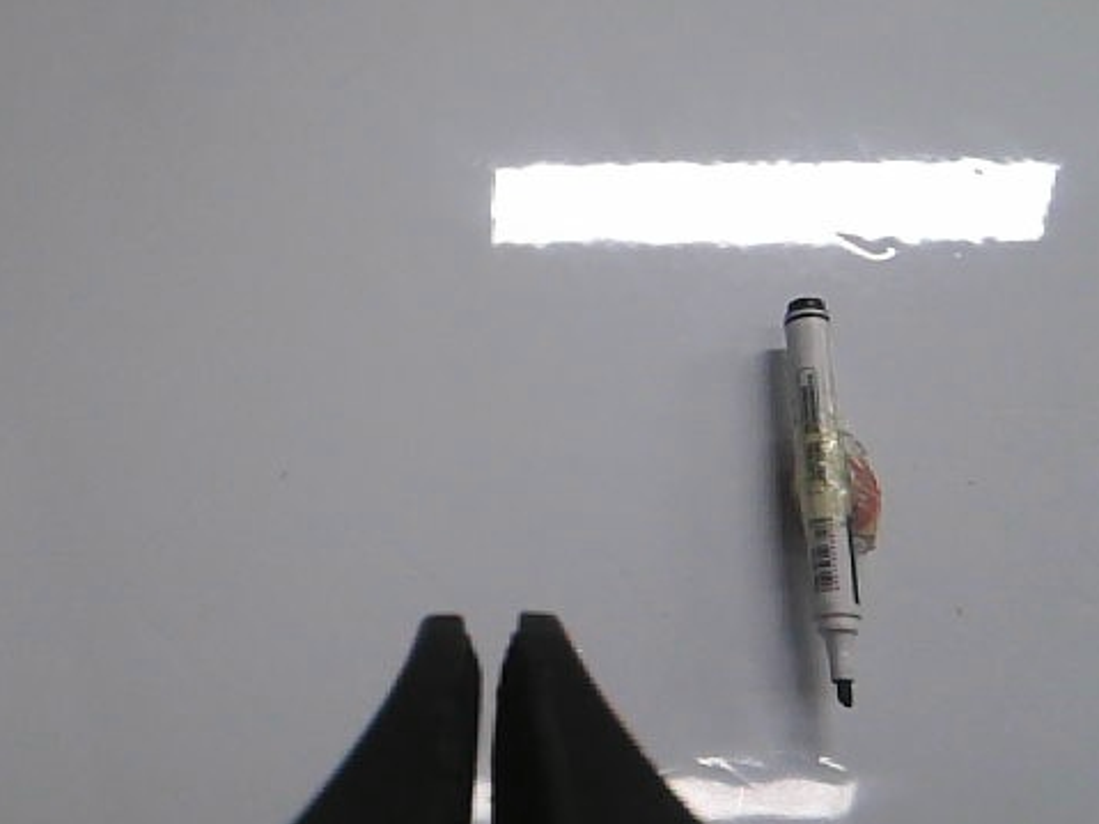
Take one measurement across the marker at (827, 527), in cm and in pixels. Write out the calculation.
Real size: about 13.7 cm
Endpoints: (802, 300), (847, 706)
Size in the image = sqrt((847 - 802)^2 + (706 - 300)^2) = 408 px
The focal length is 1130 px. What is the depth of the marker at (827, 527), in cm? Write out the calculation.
Depth = focal length * real size / size in the image = 1130 * 13.7 / 408 = 37.9 cm
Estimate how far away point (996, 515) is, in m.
0.390
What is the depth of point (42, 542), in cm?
36.4
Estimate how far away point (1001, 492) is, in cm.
39.3
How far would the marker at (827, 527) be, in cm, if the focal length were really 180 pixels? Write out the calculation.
Depth = focal length * real size / size in the image = 180 * 13.7 / 408 = 6.0 cm
